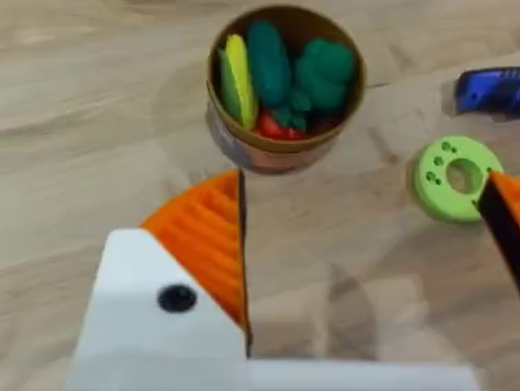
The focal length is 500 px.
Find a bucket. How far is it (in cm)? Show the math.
Location: (268, 155)
Opposite edges: (286, 6), (286, 170)
Span in the image = 170 - 6 = 164 px
Physical span ≈ 14.3 cm
Distance = focal length * physical span / span in the image = 500 * 14.3 / 164 = 43.6 cm
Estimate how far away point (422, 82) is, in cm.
51.9
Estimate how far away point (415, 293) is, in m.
0.448
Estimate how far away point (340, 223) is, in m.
0.462
